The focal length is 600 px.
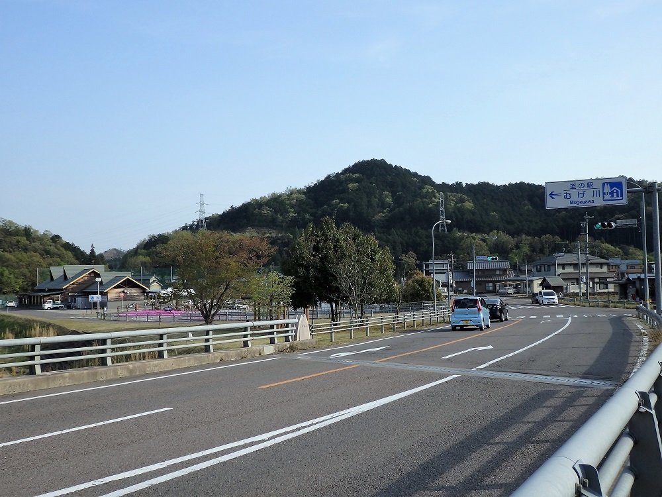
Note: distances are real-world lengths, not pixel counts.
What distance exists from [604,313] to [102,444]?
54.4 m

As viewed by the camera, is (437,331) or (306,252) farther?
(306,252)

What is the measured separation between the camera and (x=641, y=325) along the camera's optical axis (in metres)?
34.5

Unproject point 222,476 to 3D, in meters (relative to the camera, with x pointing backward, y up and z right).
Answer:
(-6.29, -2.40, -1.14)

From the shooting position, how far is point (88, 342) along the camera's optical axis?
32406 millimetres

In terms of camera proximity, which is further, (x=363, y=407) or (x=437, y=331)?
(x=437, y=331)

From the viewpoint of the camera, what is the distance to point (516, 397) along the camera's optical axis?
1102 centimetres

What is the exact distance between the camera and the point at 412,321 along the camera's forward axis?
41375mm

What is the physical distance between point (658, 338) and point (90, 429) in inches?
811

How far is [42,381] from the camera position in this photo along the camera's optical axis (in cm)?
1273

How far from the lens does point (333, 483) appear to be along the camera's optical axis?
6.07 metres

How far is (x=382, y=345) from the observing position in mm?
23750

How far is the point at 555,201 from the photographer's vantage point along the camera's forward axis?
1219 inches

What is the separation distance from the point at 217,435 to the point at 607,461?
5622 millimetres

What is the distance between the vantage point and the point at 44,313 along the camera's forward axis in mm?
73125

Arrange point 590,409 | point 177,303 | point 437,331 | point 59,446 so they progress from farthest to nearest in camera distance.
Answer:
1. point 177,303
2. point 437,331
3. point 590,409
4. point 59,446

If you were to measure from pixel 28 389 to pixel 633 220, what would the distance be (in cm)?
2924

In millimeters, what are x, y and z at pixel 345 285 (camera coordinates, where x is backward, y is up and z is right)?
(-43562, -2732, 1088)

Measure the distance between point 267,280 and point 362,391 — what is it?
109 feet

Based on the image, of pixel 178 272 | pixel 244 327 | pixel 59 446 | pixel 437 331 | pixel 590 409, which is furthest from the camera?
pixel 178 272

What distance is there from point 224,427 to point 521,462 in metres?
4.15

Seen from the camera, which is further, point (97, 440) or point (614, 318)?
point (614, 318)

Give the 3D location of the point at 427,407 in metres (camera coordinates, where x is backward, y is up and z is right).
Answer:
(-10.16, -2.70, 1.64)
